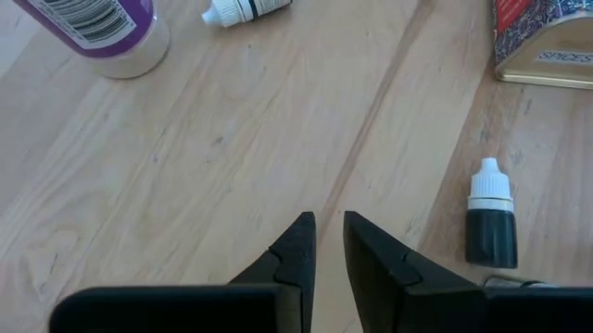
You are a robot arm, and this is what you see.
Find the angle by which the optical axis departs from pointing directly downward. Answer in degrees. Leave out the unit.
12
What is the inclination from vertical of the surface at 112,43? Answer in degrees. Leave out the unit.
0
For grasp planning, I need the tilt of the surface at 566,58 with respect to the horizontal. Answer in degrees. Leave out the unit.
90
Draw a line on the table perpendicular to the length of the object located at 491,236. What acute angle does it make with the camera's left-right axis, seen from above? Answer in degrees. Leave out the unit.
10
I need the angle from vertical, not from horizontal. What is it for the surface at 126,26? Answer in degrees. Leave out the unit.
2
